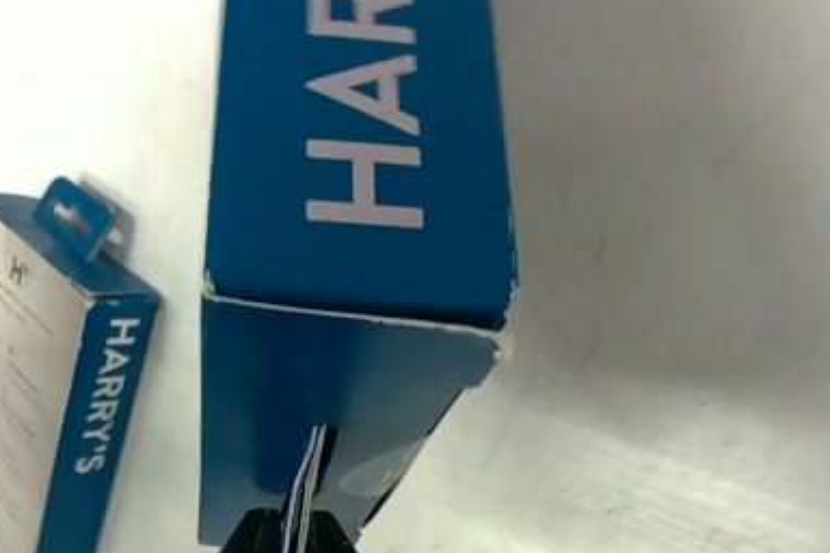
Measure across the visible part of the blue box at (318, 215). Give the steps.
Physical span ≈ 3.2 cm
Opposite edges: (211, 214), (512, 217)
Apparent span = √((512 - 211)² + (217 - 214)²) = 301 px
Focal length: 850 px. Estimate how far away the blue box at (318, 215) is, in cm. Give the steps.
Distance from the camera = focal length · physical span / apparent span = 850 · 3.2 / 301 = 9.0 cm
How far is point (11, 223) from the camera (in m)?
0.368
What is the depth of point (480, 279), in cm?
8.7
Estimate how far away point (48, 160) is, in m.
0.399
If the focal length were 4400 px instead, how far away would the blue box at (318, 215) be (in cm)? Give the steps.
Distance from the camera = focal length · physical span / apparent span = 4400 · 3.2 / 301 = 46.8 cm
